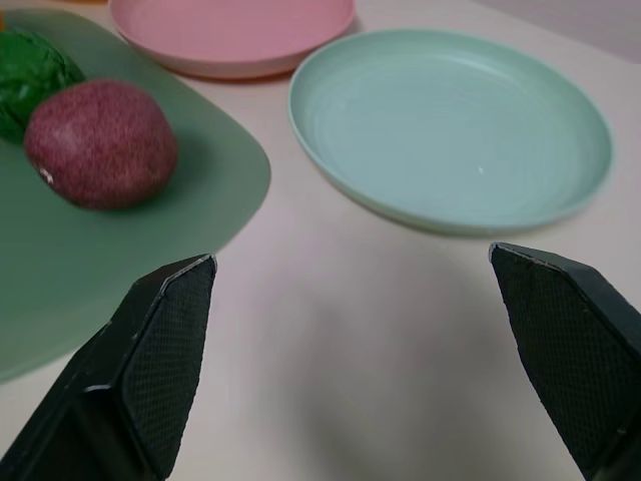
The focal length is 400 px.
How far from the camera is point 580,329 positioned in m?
0.069

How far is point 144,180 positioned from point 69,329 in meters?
0.070

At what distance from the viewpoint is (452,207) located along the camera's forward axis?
0.211 metres

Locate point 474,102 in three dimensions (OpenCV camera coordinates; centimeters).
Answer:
(11.3, -9.7, 27.9)

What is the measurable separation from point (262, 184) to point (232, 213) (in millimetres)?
27

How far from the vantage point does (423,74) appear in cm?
29.7

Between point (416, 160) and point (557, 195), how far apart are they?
7.9cm

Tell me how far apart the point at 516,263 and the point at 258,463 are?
0.352 feet

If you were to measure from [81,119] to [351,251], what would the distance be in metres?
0.132

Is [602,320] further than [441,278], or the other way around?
[441,278]

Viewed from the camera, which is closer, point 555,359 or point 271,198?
point 555,359

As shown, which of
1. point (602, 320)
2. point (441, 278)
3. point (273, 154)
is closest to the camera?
point (602, 320)

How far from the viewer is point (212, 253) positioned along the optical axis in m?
0.190

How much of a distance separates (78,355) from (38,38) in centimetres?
22.4

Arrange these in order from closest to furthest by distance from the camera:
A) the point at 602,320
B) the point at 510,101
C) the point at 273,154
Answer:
the point at 602,320, the point at 273,154, the point at 510,101

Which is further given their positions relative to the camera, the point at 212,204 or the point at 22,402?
the point at 212,204

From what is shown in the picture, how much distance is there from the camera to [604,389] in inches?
2.49

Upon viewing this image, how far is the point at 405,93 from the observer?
0.281m

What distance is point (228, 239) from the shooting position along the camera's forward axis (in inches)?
7.70

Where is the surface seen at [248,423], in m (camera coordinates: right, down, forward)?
(-0.024, 0.067, 0.143)

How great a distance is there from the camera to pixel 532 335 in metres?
0.083

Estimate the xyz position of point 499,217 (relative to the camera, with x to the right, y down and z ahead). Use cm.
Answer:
(9.6, -1.1, 20.7)

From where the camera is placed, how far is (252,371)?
15.5 cm
